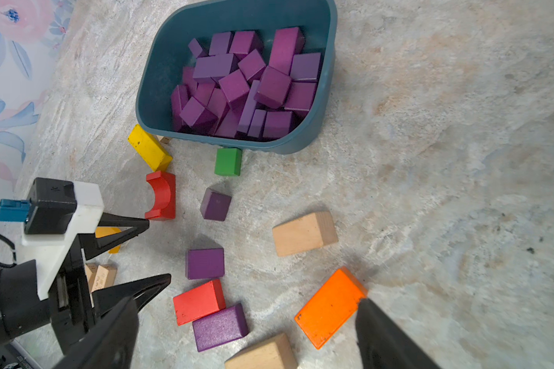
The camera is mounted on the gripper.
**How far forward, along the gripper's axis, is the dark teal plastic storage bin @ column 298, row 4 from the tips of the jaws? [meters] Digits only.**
0.250

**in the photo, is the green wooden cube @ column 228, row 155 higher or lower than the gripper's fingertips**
higher

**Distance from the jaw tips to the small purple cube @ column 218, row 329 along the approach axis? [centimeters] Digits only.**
11.7

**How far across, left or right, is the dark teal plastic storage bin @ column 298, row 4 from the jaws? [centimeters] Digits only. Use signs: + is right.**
4.6

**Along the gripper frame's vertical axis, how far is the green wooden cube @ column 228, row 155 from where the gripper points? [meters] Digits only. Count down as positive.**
0.051

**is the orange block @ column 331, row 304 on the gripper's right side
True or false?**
true

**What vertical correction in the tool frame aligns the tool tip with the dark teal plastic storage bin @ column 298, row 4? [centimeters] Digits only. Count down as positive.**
-10.6

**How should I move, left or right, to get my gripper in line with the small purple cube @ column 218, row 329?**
left

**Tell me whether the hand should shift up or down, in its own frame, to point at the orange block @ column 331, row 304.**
down

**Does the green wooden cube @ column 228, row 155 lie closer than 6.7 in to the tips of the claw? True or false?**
false

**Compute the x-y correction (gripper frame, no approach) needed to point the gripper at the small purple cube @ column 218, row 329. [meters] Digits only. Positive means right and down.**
(-0.038, 0.190)

